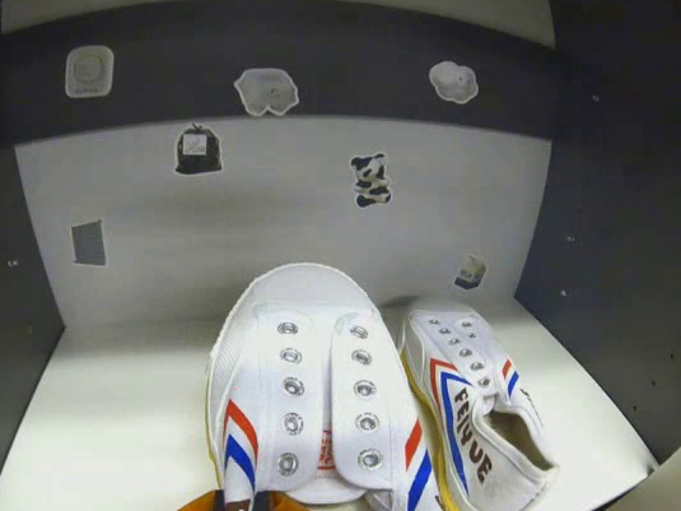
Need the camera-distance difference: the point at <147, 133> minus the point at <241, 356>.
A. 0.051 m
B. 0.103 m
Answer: B
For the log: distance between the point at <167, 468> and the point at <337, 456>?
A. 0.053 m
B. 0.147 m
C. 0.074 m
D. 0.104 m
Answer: B
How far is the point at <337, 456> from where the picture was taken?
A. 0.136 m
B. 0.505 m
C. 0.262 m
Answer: A
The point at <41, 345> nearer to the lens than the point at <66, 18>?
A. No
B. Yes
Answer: A
